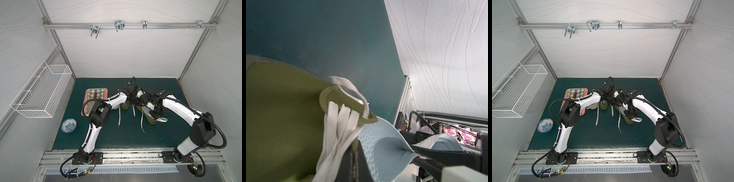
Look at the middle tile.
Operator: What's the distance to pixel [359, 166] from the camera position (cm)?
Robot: ~6.9 cm
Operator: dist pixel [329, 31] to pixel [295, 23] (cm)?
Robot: ~6.0 cm
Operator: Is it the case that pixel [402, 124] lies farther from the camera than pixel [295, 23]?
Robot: yes
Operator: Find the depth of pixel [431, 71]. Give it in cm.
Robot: ~54.9 cm
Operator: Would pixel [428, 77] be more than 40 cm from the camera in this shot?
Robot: yes
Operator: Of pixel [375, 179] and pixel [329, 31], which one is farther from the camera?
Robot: pixel [329, 31]
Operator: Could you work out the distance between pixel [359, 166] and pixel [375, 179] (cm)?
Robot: ~9.3 cm
